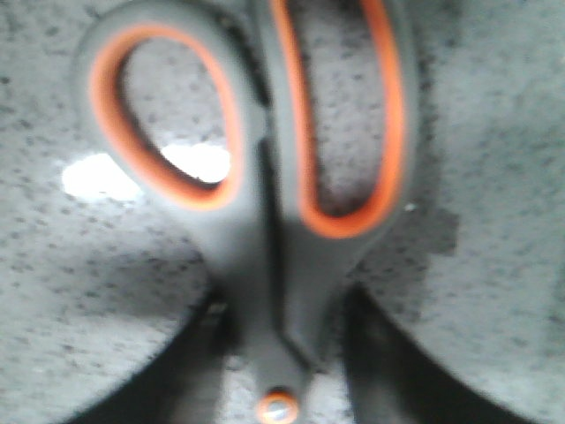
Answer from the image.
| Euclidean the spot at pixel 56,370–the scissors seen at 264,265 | 7.3 cm |
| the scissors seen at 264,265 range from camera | 11.1 cm |
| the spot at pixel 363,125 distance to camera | 11.0 cm |
